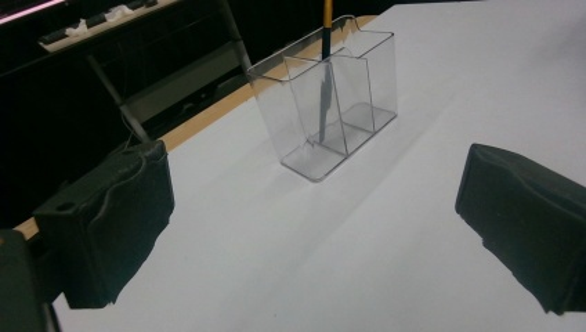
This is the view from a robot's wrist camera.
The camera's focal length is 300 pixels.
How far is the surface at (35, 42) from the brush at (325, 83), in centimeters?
I get 157.1 cm.
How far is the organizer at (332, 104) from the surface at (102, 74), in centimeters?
I get 147.9 cm.
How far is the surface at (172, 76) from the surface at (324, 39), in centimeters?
I get 159.5 cm.
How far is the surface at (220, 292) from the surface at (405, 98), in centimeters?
I get 27.9 cm.
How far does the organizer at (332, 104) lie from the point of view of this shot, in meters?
Depth: 0.247 m.
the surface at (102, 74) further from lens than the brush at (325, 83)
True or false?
true
